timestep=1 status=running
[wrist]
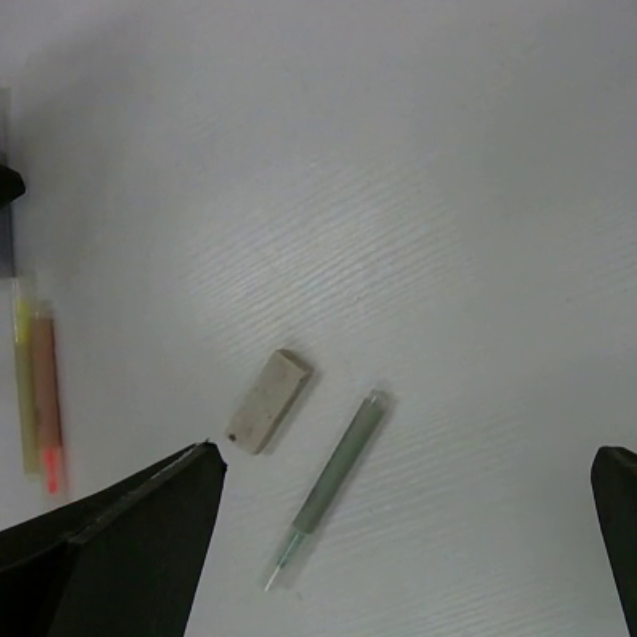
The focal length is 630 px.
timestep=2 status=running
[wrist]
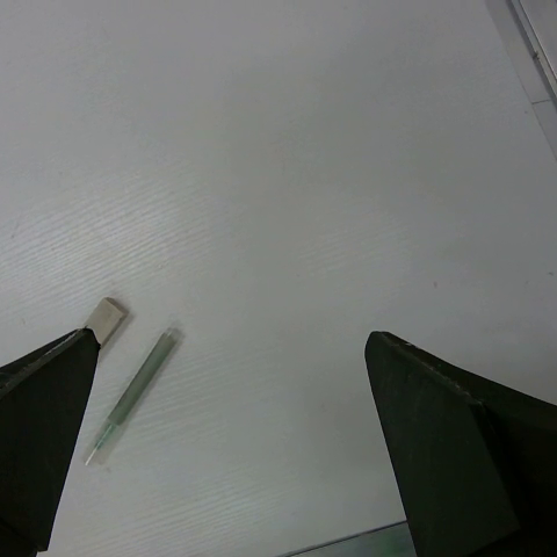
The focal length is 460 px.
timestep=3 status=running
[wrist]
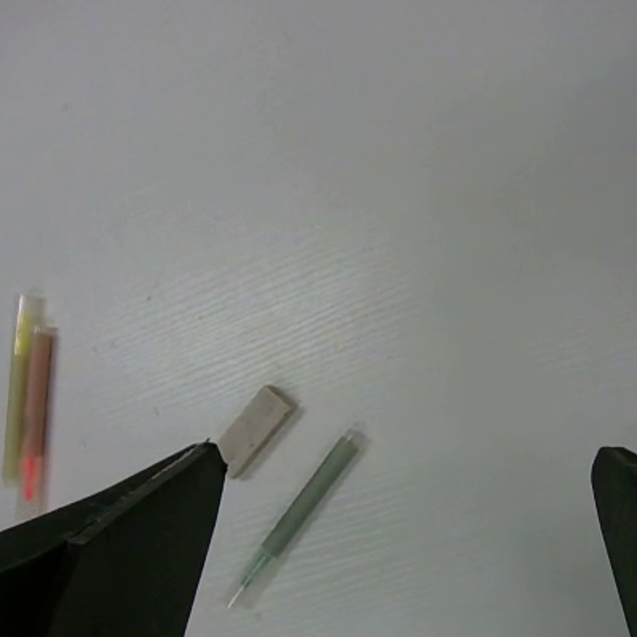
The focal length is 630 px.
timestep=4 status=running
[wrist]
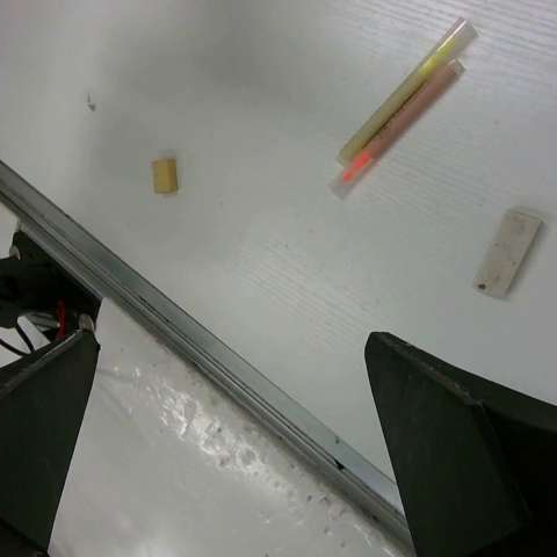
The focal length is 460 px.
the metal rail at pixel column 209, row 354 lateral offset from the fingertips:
Left by 21mm.
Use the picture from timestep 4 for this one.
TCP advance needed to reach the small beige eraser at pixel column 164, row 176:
289mm.
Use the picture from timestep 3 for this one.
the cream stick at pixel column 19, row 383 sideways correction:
Left by 236mm.
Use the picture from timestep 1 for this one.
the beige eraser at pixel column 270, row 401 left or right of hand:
Left.
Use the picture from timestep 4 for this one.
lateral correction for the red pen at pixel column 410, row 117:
Right.
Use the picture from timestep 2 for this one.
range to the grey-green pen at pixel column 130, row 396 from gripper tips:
207mm.
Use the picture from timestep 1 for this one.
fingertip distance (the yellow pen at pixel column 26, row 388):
305mm.
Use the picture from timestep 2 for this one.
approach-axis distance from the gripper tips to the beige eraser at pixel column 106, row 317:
114mm.
